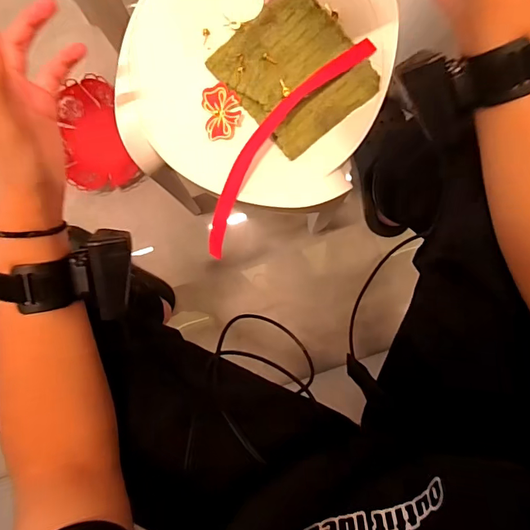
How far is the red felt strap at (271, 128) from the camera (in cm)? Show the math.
Endpoints: (367, 39), (208, 249)
Real size ≈ 26.2 cm
Size in the image = √((367 - 208)² + (249 - 39)²) = 263 px
Focal length ≈ 440 px
Depth = focal length × real size / size in the image = 440 × 26.2 / 263 = 43.8 cm
